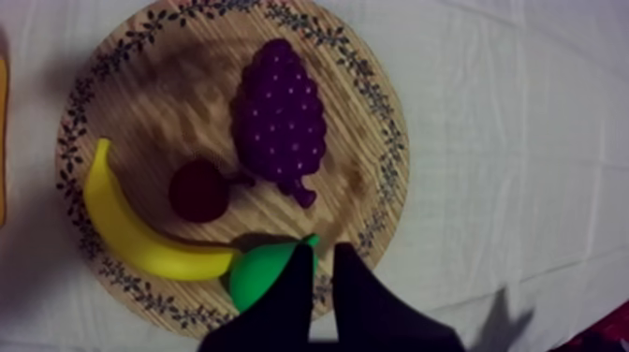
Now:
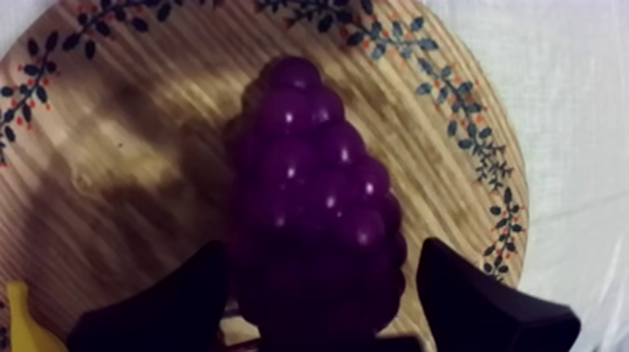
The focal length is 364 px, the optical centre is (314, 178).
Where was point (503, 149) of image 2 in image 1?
[386, 97]
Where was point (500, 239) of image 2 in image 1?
[389, 151]
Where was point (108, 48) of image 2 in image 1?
[192, 23]
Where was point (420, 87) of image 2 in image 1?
[339, 60]
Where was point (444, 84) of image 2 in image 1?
[351, 60]
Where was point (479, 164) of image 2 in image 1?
[372, 103]
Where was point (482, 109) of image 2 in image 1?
[373, 74]
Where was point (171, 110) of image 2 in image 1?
[218, 58]
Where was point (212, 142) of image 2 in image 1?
[235, 76]
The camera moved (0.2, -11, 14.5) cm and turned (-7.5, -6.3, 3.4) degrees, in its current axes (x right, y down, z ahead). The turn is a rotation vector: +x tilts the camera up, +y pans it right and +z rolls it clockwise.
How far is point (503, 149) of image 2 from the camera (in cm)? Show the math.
Match in image 1: (386, 97)
Lens distortion: too large to triangulate
Depth ≈ 16.9 cm
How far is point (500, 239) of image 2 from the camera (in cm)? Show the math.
Match in image 1: (389, 151)
Lens distortion: too large to triangulate
Depth ≈ 18.3 cm
